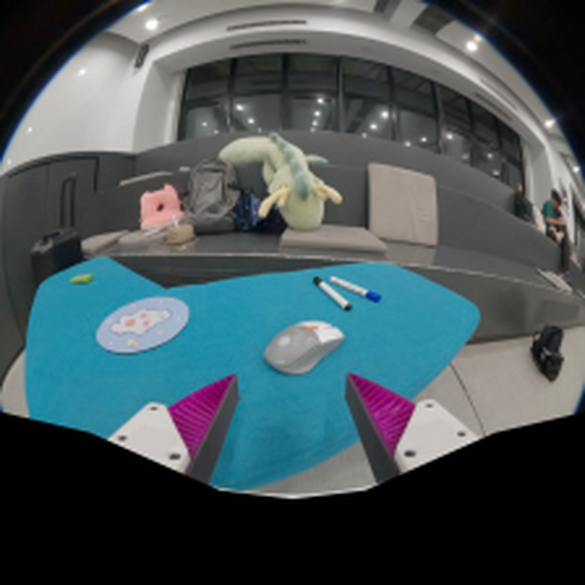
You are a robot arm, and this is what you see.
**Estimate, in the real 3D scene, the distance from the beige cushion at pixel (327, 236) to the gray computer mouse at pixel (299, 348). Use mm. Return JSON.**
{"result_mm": 791}

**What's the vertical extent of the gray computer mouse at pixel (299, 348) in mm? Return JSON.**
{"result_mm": 37}

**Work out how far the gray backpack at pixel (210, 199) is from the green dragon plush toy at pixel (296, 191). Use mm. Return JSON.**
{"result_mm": 509}

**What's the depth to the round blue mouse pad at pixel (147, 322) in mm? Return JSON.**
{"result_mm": 357}

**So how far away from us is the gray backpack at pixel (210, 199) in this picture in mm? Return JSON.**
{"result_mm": 1133}

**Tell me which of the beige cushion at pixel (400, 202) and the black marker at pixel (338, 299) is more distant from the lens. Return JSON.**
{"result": "beige cushion"}

